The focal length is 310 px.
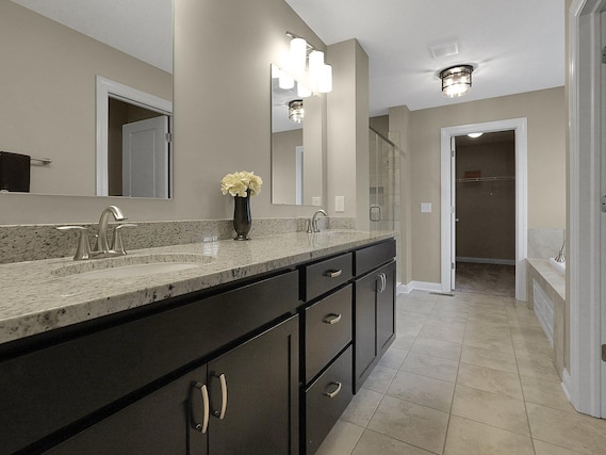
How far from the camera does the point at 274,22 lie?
6.54 ft

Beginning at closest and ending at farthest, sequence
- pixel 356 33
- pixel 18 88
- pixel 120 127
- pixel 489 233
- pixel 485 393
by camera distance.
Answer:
1. pixel 18 88
2. pixel 120 127
3. pixel 485 393
4. pixel 356 33
5. pixel 489 233

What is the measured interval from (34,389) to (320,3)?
2.48 meters

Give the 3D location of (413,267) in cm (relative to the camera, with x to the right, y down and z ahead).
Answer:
(150, 55, 433)

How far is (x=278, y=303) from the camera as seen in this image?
0.94 metres

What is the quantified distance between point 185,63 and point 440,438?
2.03 meters

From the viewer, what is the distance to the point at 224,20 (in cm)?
159

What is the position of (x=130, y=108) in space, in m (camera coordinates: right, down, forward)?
(-0.65, -0.45, 1.15)

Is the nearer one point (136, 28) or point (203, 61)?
point (136, 28)

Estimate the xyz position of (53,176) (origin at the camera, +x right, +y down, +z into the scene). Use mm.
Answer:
(-772, -158, 939)

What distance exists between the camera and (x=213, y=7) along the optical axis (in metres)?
1.53

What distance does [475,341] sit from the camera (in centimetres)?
253

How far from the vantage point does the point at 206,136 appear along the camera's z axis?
1.50 m

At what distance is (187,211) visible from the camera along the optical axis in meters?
1.42

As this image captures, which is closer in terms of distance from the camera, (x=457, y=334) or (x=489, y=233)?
(x=457, y=334)

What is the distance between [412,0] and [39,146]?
2.31 m

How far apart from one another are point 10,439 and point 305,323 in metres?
0.81

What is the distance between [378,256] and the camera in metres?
1.85

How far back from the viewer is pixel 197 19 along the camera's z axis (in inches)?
56.8

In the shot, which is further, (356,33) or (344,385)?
(356,33)

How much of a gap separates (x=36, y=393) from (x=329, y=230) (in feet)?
7.23

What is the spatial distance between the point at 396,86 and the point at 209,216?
2.91 metres

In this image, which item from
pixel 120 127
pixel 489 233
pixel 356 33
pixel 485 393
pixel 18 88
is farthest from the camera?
pixel 489 233
